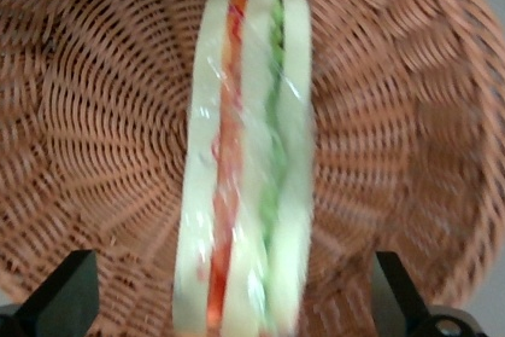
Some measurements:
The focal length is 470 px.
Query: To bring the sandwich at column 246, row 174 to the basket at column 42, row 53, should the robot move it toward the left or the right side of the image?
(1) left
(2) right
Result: (1)
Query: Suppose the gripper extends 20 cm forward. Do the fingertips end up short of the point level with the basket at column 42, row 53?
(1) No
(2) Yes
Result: (1)
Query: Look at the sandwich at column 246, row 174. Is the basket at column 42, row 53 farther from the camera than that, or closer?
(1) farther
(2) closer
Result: (1)
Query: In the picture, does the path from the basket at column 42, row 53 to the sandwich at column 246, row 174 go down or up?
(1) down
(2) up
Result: (1)
